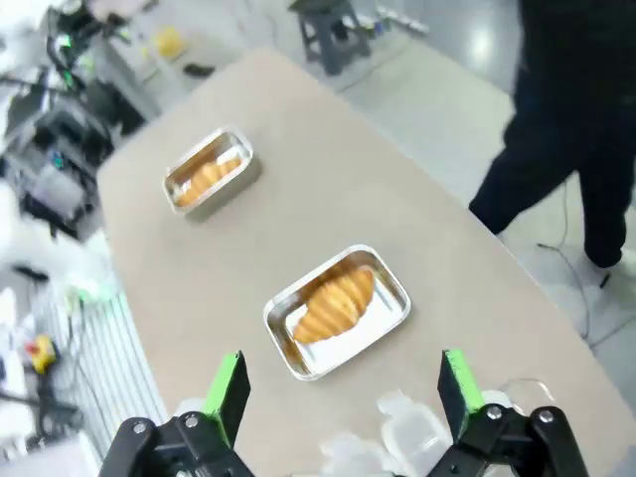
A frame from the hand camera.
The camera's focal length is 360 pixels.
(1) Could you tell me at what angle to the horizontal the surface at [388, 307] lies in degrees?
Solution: 3
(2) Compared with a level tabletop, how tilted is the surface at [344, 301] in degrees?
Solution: 22
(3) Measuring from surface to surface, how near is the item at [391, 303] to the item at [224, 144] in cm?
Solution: 24
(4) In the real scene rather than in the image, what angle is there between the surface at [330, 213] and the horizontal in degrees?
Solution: 0
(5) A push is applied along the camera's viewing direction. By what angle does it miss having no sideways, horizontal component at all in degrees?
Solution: 30
